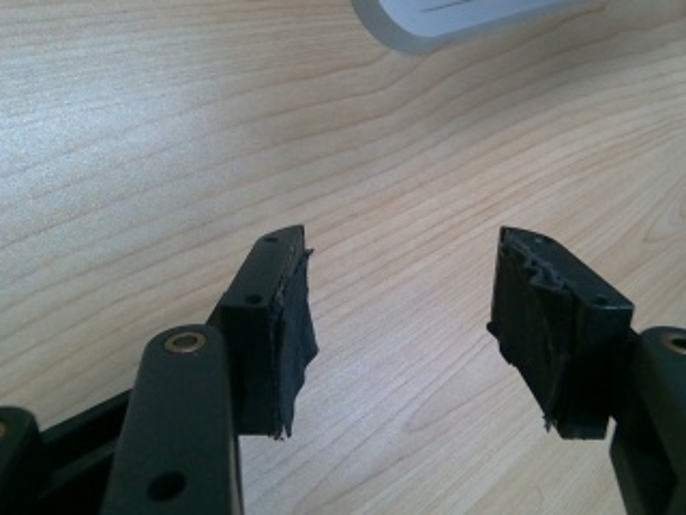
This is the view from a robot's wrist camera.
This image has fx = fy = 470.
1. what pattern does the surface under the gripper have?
It has a light wood grain with wavy lines.
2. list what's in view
Two black gripper fingers, a wood-grain surface, and part of a grey object with a rounded corner at the top edge.
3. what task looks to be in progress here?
Unclear, the open gripper isn't holding anything.
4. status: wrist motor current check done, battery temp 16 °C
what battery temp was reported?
The battery temp was reported as 16 °C.
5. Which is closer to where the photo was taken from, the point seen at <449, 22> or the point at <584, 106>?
the point seen at <449, 22>
